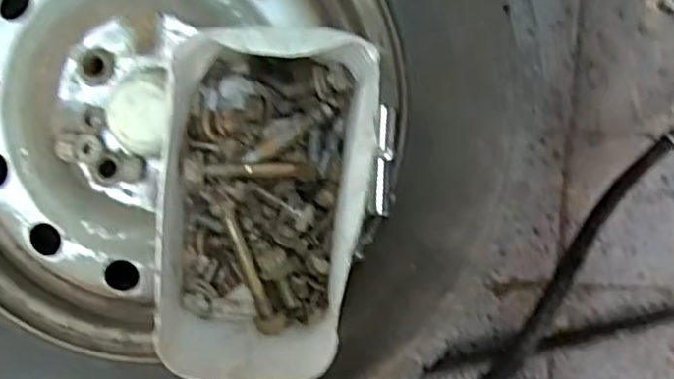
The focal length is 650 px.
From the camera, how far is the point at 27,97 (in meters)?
0.472

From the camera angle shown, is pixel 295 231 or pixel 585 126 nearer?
pixel 295 231

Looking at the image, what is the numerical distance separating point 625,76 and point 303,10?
14.03 inches

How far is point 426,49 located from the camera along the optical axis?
19.18 inches

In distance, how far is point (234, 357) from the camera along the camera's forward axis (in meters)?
0.425

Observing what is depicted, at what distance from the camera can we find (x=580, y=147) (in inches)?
26.55

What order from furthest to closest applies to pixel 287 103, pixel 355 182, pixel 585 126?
pixel 585 126 → pixel 287 103 → pixel 355 182

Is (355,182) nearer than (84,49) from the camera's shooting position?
Yes

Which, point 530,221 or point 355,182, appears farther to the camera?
point 530,221

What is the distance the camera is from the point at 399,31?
19.19 inches

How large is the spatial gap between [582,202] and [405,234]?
263 mm

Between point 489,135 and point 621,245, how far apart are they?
0.279 metres

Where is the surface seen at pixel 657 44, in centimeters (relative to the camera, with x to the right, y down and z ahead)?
(30.6, -14.0, 67.4)

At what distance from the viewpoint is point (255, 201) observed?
460mm

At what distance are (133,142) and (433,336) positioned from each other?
0.276 m

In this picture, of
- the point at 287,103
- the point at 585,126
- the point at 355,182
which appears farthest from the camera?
the point at 585,126

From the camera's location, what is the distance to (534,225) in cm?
68.1

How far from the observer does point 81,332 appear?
499 mm

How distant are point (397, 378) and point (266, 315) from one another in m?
0.130

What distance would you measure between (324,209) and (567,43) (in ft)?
1.107

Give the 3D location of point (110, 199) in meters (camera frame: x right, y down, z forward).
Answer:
(-0.183, 0.008, 0.509)

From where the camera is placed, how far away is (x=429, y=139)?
0.492 metres

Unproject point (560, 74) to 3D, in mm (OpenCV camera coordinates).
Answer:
(215, -112, 670)
